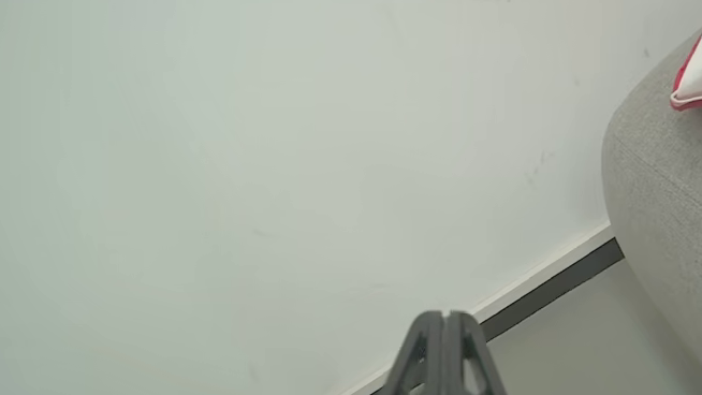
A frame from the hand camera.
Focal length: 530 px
Depth reading at the point at 619,306, in mm? A rough figure will do. Answer: 690 mm
Between the point at 79,269 and the point at 450,175, what's the distance, in mm? A rough figure will do. Answer: 548 mm
depth from camera for the point at 450,175
(in mm) A rough figure will do. Answer: 727 mm
How far into the scene is the point at 421,251, counting from the camera, in mm? A rough figure will do. Answer: 776 mm
So how far is the point at 322,85 from the point at 113,350, in mm? A rough figure will do. Answer: 543 mm
How far would I have to move to get from the point at 619,306 to the point at 421,251 in a straight line, in mm? A rough figure will do. Answer: 301 mm
How far off is the point at 113,350 from whoever took this picture, in mm? A rough figure will do. Answer: 880 mm
please estimate depth for the point at 322,85
(in mm) A rough figure will do. Answer: 697 mm
